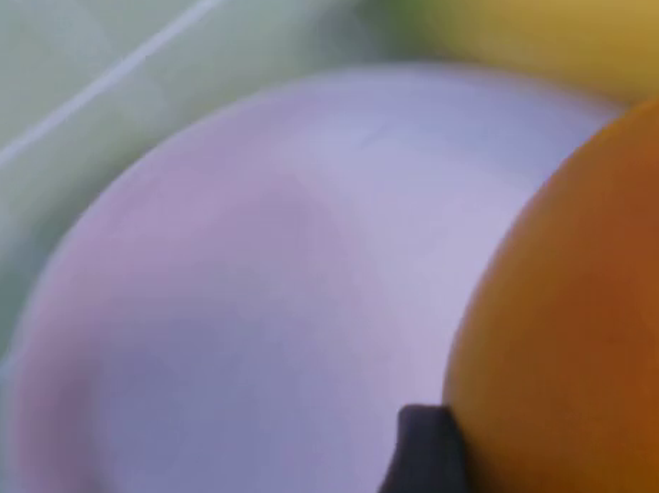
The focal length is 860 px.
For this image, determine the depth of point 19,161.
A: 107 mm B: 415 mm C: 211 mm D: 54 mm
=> C: 211 mm
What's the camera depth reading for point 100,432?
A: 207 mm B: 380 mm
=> A: 207 mm
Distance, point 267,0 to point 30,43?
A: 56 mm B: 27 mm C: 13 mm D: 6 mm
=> A: 56 mm
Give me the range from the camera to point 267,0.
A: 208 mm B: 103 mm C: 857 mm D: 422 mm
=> A: 208 mm
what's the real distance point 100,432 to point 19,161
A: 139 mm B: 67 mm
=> B: 67 mm
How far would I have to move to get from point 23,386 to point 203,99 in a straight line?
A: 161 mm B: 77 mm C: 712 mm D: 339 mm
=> B: 77 mm
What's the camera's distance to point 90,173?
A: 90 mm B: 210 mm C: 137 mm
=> B: 210 mm
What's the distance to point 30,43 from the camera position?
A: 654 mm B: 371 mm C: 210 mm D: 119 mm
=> C: 210 mm
